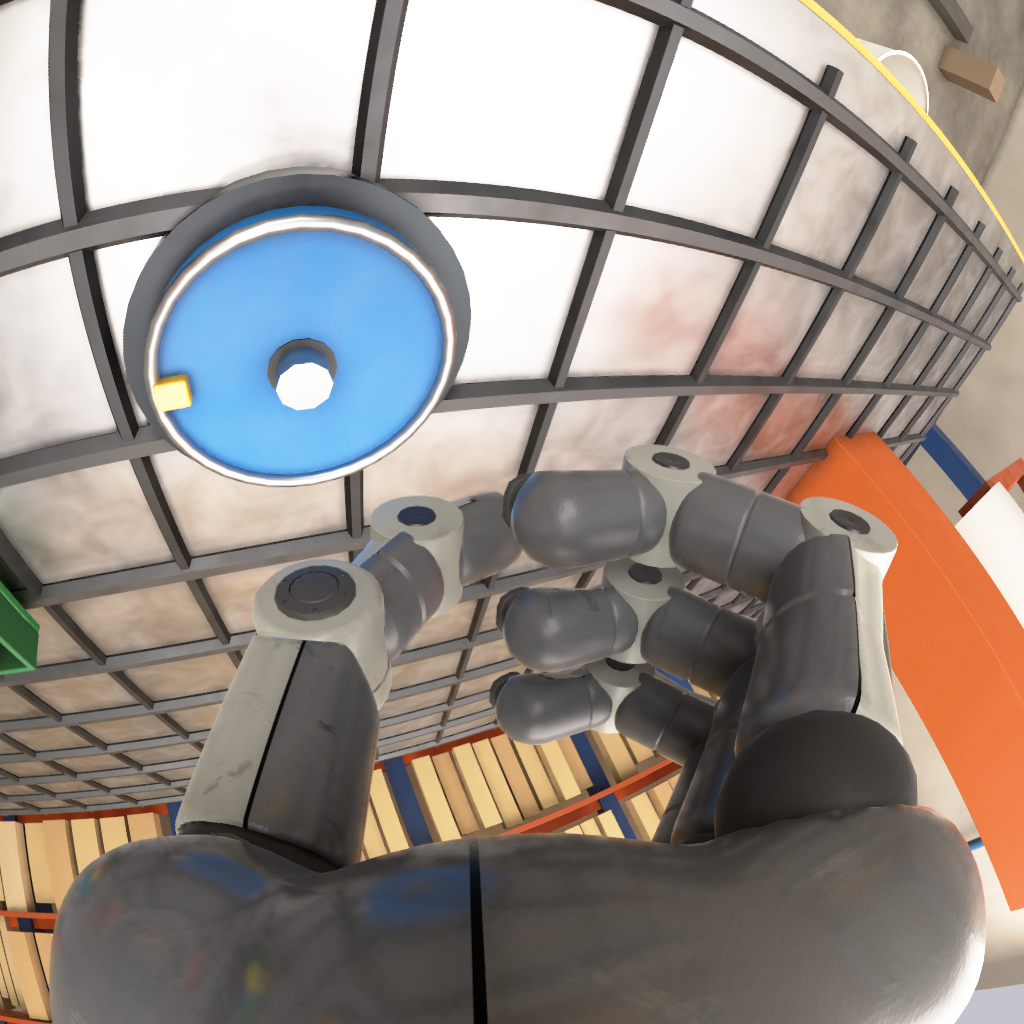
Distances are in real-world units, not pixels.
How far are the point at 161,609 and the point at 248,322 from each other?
0.302 meters

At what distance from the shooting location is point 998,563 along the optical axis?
86.5 centimetres

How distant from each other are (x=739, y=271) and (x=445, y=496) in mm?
295

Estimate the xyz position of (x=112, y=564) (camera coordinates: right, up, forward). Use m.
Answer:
(-0.306, -0.040, 0.302)

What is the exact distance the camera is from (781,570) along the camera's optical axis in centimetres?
8.3

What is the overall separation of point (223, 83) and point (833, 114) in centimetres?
36.3

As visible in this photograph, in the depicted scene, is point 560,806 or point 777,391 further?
point 560,806

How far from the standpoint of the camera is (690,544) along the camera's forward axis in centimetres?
9.9

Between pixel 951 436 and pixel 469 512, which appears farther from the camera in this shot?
pixel 951 436

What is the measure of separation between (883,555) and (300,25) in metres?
0.265

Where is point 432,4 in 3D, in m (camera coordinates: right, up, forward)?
(-0.034, 0.219, 0.137)

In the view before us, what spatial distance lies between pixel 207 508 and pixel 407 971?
1.169ft

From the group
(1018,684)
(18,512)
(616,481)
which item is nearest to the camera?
(616,481)

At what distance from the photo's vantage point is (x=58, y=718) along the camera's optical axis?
15.85 inches

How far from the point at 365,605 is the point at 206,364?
0.179m

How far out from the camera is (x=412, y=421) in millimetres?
283

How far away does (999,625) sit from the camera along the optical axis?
458 millimetres

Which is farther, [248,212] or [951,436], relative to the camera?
[951,436]

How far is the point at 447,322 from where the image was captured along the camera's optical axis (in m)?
0.238

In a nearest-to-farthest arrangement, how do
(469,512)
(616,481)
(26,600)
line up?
(616,481) < (469,512) < (26,600)

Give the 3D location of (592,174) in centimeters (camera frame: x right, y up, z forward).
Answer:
(4.5, 18.7, 23.5)

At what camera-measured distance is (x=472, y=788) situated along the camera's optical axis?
218.7cm

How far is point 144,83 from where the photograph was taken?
0.373 ft
